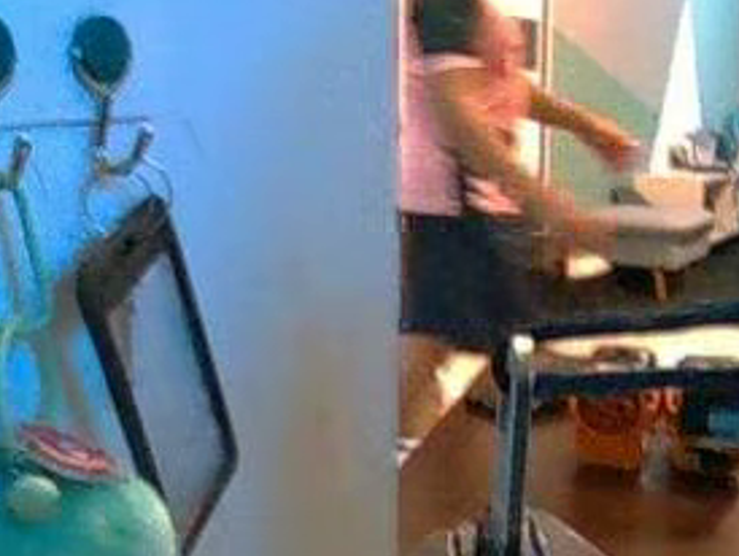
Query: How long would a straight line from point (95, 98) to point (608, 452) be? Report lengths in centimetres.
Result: 66.0 cm
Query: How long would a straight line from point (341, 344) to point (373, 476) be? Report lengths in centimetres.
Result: 6.1 cm
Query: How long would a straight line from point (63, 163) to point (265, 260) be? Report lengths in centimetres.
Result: 9.8 cm
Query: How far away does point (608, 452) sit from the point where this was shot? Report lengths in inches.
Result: 34.4 in
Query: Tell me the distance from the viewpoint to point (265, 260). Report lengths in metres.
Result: 0.370 m
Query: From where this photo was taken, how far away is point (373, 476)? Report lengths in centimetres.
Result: 43.7 cm
